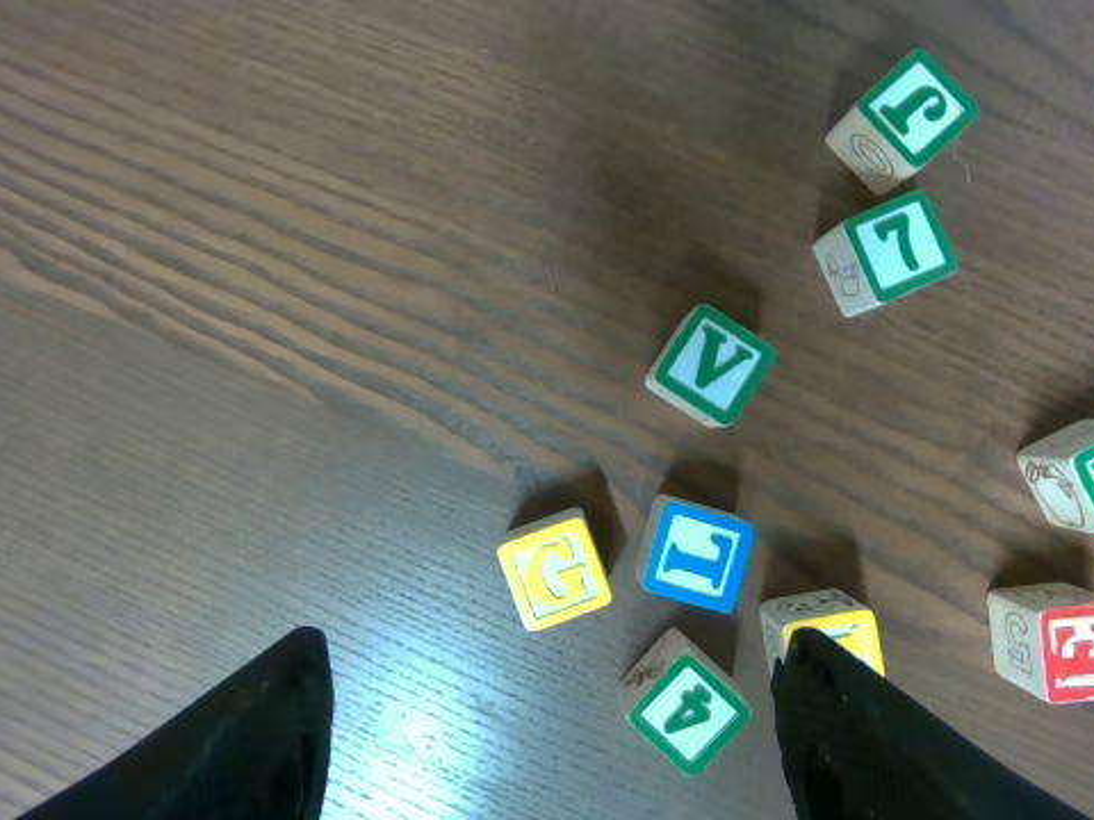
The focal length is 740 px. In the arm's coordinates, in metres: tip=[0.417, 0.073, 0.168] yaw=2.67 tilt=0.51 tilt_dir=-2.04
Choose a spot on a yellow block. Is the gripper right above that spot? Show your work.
Yellow block: pixel (554, 572)
Where the gripper would land: (544, 538)
Offset right in the picture: about 0.004 m
Offset up in the picture: about -0.010 m
Picture right, in the arm's axes = (cos(yaw), sin(yaw)) = (cos(2.67), sin(2.67)) = (-0.891, 0.454)
Picture up, in the arm's axes = (-sin(yaw), cos(yaw)) = (-0.454, -0.891)
Move = offset right * picture right + offset up * picture up = 0.004 * (-0.891, 0.454) + (-0.010) * (-0.454, -0.891) = (0.001, 0.011) m
Goal = tip + move = (0.417, 0.073) + (0.001, 0.011) = (0.418, 0.084) m
Distance to move = sqrt(0.001^2 + 0.011^2) = 0.011 m
Lined up (within 0.02 m)? 0.011 < 0.02, so yes
